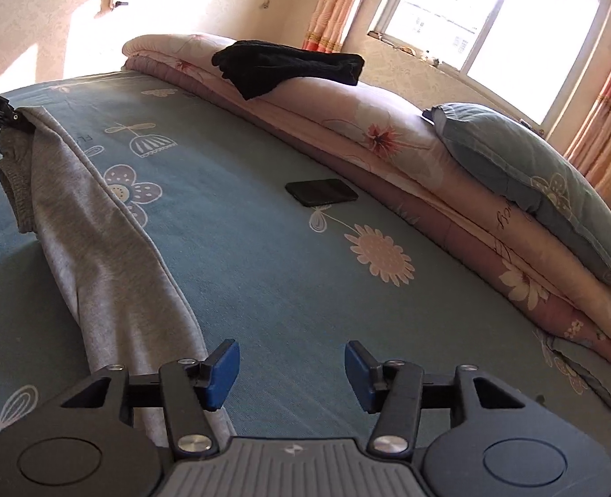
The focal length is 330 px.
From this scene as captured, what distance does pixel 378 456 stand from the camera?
0.053 m

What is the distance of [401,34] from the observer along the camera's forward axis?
194.8 cm

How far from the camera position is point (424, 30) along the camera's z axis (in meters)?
1.853

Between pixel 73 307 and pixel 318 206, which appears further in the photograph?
pixel 318 206

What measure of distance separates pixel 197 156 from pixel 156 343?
0.486 meters

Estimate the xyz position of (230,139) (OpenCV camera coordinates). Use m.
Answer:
(-0.174, -0.257, 0.737)

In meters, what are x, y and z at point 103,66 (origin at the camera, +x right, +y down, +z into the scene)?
(-1.022, -0.964, 1.286)

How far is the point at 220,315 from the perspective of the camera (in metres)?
0.377

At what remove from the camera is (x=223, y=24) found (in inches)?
69.39

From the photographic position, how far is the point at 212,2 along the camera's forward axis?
1.565 m

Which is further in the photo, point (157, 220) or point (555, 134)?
point (555, 134)

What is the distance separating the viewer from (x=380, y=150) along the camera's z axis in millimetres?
722

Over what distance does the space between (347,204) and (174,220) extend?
375mm

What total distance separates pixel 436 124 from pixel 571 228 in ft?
1.385

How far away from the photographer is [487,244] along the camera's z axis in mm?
680

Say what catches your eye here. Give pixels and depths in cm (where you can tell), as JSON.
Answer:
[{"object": "black garment", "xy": [287, 68], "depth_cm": 73.5}, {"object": "grey garment", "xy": [96, 241]}, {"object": "folded quilt", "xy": [394, 143], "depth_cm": 70.2}, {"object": "dark phone", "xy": [321, 191], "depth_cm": 68.9}, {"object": "blue flowered bed", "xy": [260, 255], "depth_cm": 48.1}]

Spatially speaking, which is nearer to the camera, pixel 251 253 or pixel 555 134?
pixel 251 253

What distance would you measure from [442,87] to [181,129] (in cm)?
187.8
